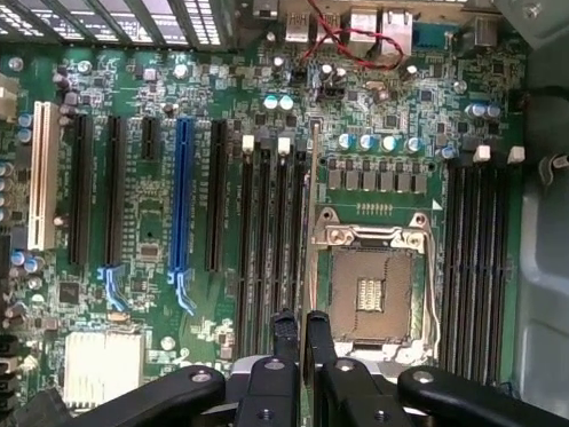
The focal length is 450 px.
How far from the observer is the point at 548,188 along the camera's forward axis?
0.263m

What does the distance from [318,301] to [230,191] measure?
0.085 metres

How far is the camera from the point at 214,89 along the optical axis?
10.67 inches

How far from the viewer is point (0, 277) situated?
25.4cm

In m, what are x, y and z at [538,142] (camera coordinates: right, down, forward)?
(0.149, -0.042, 0.270)

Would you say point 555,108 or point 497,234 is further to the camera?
point 497,234

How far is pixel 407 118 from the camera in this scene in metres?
0.278

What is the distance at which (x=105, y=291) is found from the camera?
27.0 cm

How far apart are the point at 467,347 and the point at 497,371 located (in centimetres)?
2.3

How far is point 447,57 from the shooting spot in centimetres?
27.9

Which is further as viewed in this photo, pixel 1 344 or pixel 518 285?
pixel 518 285

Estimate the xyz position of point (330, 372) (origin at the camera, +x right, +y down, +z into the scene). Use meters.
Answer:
(0.011, 0.039, 0.113)

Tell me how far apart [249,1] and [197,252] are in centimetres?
14.7

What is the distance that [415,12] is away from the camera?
24.8 centimetres

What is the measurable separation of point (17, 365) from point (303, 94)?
0.793 ft

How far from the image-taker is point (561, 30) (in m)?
0.209
